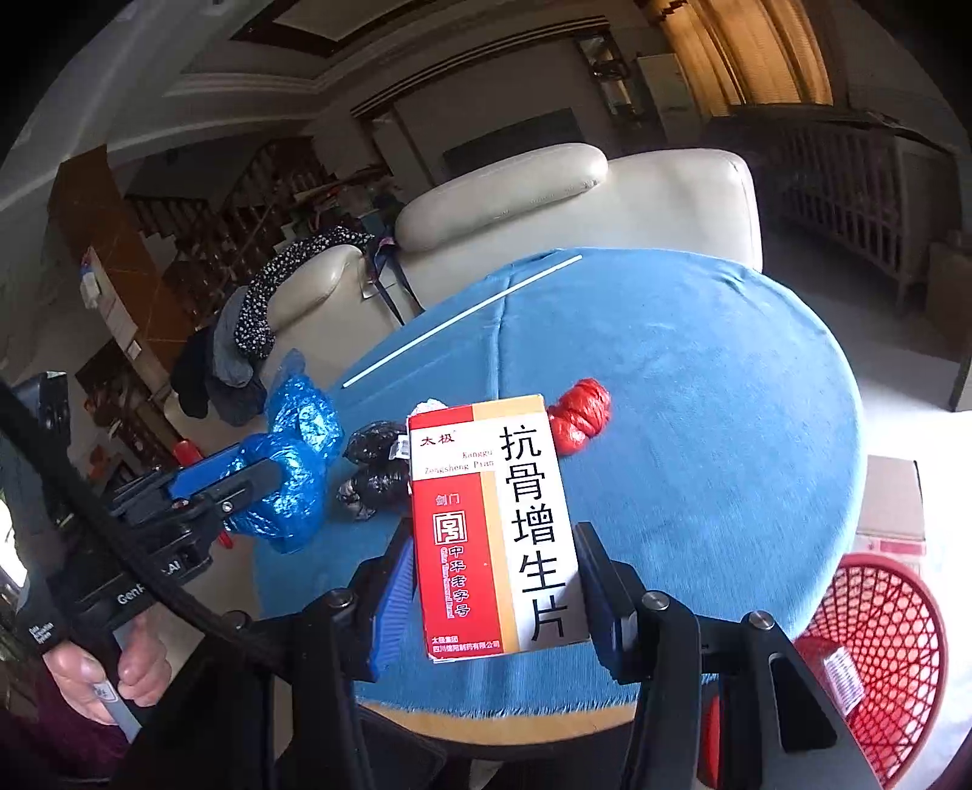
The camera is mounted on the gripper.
- 3 centimeters of clearance, enough for the cardboard box at (494, 541)? True or false?
- False
- Estimate how far from the lens the thin white strip at (575, 259) is.
- 71.7 centimeters
- Can you tell how far the cardboard box at (494, 541) is from the camera?
- 10.2 centimeters
- Camera distance of the knotted red plastic bag at (582, 412)?
- 32.5 centimeters
